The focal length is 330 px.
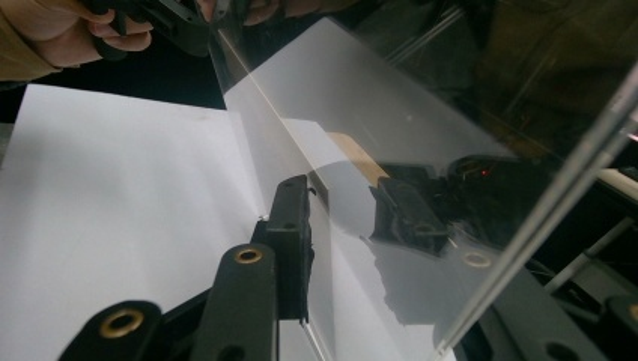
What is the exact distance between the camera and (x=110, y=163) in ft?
1.28

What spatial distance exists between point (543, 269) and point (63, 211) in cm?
213.7

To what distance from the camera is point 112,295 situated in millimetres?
266

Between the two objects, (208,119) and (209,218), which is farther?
(208,119)

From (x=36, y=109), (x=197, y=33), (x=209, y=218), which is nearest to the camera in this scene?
(x=197, y=33)

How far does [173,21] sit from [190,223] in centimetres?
22.1

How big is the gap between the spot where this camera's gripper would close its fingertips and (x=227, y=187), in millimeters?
347

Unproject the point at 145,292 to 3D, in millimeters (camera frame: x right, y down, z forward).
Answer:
(-148, 95, 278)

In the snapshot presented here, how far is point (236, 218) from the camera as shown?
0.39 metres

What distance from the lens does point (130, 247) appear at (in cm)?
30.8

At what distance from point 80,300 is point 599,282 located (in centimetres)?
177.9

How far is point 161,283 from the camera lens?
0.953ft

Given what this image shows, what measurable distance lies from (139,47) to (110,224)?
0.565ft

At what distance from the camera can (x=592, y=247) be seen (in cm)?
135.1

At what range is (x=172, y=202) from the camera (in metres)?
0.38

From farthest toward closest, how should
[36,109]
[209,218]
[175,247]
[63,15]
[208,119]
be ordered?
[208,119] > [36,109] > [209,218] > [175,247] > [63,15]

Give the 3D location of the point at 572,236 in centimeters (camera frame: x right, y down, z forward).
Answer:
(123.9, 26.9, 157.3)

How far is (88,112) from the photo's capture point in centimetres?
45.6

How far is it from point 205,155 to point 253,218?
0.14m

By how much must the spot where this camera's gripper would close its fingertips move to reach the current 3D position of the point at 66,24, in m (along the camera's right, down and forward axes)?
(-0.207, -0.132, 0.144)

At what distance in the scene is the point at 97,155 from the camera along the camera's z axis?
39.2 centimetres

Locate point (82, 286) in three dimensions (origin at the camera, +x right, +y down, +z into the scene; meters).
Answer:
(-0.192, 0.085, 0.263)

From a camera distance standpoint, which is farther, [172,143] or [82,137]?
[172,143]

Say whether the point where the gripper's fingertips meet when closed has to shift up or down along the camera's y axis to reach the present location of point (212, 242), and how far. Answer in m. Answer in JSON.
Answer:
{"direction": "down", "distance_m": 0.057}

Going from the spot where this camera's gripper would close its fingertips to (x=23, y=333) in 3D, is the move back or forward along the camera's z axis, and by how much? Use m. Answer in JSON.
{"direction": "forward", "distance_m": 0.113}

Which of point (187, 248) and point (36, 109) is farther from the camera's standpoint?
point (36, 109)

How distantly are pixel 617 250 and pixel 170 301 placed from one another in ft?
5.63
